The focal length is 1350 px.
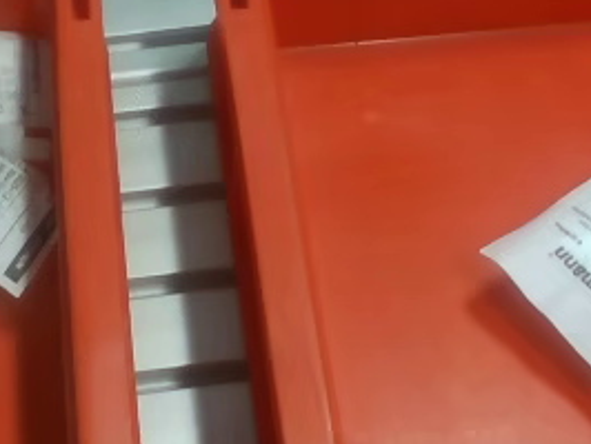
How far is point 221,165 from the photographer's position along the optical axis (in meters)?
0.53

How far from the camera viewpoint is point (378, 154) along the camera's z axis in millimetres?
539

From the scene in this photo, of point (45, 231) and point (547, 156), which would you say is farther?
point (547, 156)

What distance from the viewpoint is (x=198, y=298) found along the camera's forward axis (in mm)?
499

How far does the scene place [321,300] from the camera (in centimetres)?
50.0

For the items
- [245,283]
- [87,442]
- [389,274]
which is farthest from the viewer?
[389,274]

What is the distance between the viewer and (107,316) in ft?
1.34

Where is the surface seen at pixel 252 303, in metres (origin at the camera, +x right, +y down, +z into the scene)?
(-0.014, 0.027, 0.447)

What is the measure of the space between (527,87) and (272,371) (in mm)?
212

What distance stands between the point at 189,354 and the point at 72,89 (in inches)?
4.09

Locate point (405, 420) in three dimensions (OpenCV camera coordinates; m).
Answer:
(0.039, 0.070, 0.475)

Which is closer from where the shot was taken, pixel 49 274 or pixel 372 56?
pixel 49 274

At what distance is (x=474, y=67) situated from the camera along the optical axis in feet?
1.85

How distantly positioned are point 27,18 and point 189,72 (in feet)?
0.23

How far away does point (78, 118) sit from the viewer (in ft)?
1.48

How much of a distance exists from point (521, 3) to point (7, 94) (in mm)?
210

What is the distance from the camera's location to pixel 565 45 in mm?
573

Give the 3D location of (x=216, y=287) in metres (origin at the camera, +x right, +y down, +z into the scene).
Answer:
(-0.029, 0.024, 0.502)

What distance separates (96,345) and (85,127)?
83 millimetres

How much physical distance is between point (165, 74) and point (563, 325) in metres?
0.20

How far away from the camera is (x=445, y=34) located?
57.2 cm

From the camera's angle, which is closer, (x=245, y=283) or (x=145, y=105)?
(x=245, y=283)

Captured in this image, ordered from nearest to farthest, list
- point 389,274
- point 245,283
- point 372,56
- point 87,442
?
point 87,442 → point 245,283 → point 389,274 → point 372,56
